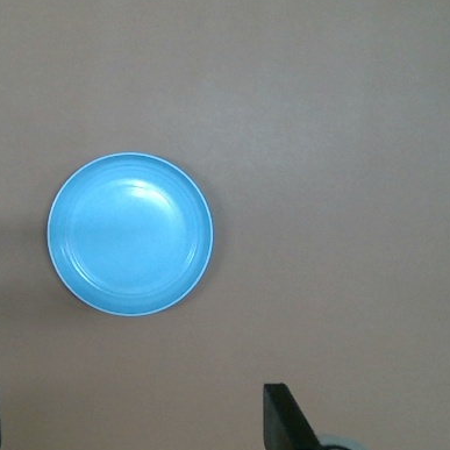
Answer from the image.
Still short of the blue plate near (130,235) after the jaws advance 60 centimeters straight ahead? Nope.
What's the horizontal offset of the blue plate from the tool tip in this view? Measure in centimetres. Reply in plain English. With respect to the gripper tips, the lateral displacement of the blue plate is 2.4 centimeters left.
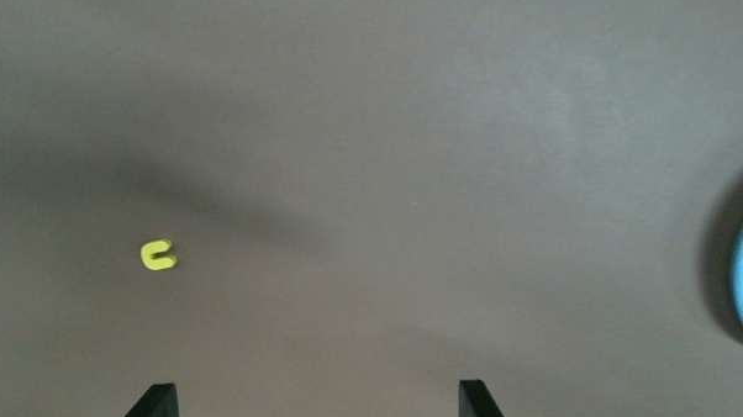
Still short of the yellow letter after the jaws advance 60 centimeters straight ahead? Nope.
What's the horizontal offset of the yellow letter from the tool tip in this view? Measure in centimetres. Reply in plain English. With respect to the gripper tips, the lateral displacement of the yellow letter is 14.6 centimeters left.
